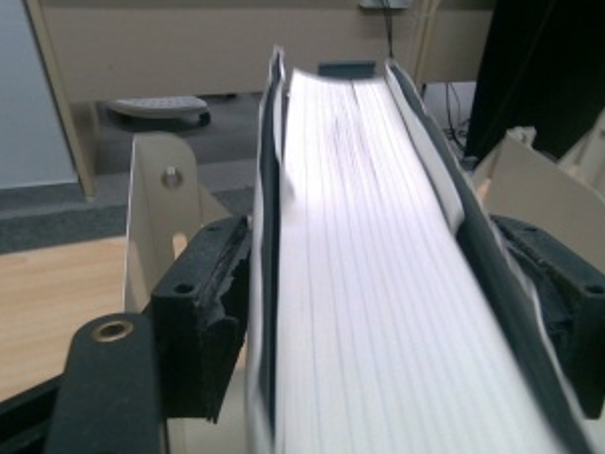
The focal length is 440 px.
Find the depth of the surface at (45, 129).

It's about 1.33m away.

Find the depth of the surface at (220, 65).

It's about 1.36m away.

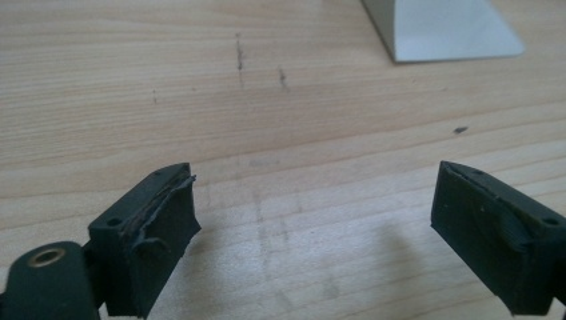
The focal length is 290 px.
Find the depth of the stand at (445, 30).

It's about 0.18m away.

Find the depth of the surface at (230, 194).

It's about 0.12m away.

